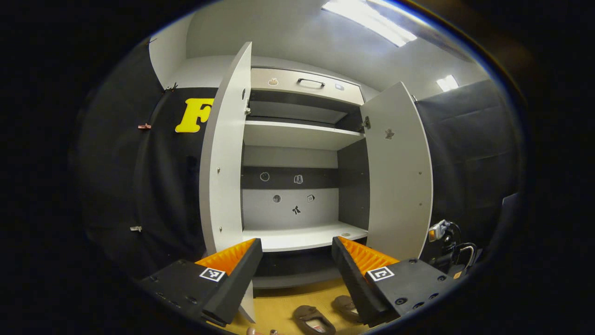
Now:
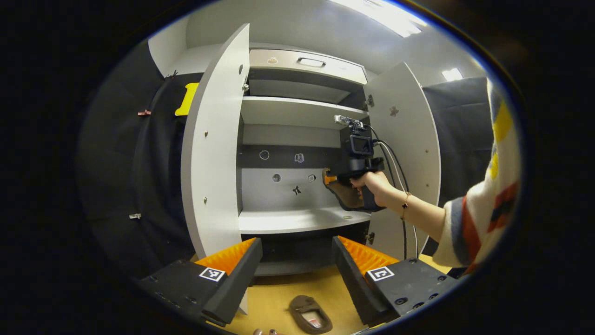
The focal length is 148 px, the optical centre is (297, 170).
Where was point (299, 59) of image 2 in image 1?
[299, 81]
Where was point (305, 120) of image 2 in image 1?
[304, 142]
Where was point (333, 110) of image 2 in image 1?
[331, 133]
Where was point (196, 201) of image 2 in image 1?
[213, 233]
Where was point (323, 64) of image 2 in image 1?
[322, 85]
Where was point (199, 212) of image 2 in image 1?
[216, 241]
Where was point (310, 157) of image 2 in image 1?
[309, 178]
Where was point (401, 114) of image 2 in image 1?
[396, 137]
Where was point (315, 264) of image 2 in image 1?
[316, 279]
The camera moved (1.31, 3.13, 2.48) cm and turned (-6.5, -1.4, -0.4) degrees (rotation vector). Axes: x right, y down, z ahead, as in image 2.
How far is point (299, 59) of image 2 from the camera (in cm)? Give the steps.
Same point in image 1: (299, 81)
Lens distortion: too large to triangulate
Depth ~ 43.8 cm
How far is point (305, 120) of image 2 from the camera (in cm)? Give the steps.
Same point in image 1: (304, 142)
Lens distortion: too large to triangulate
Depth ~ 61.4 cm
